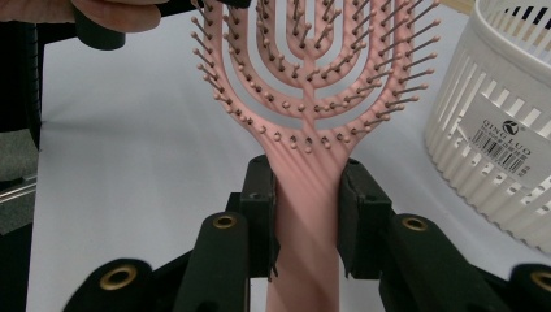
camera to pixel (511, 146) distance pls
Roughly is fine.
0.14 metres
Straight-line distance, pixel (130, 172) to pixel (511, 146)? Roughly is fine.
0.25 metres
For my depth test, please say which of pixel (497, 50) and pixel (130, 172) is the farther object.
pixel (130, 172)
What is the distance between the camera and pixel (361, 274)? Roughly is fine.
0.07 metres
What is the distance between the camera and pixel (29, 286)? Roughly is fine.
0.17 metres
